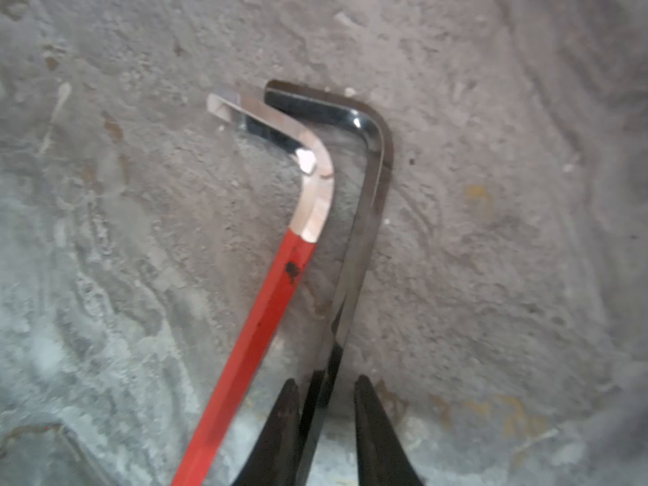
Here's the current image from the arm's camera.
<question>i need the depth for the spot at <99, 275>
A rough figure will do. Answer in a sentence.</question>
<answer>It's roughly 108 mm from the lens.</answer>
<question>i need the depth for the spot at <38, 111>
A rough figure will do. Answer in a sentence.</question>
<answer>It's roughly 106 mm from the lens.</answer>
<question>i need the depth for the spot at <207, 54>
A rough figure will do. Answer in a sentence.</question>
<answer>It's roughly 95 mm from the lens.</answer>
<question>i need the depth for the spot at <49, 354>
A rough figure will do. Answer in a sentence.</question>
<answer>It's roughly 115 mm from the lens.</answer>
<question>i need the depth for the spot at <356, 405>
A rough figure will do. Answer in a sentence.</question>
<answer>It's roughly 84 mm from the lens.</answer>
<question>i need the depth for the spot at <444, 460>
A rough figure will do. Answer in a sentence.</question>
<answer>It's roughly 96 mm from the lens.</answer>
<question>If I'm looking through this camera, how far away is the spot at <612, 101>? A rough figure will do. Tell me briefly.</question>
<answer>Approximately 80 mm.</answer>
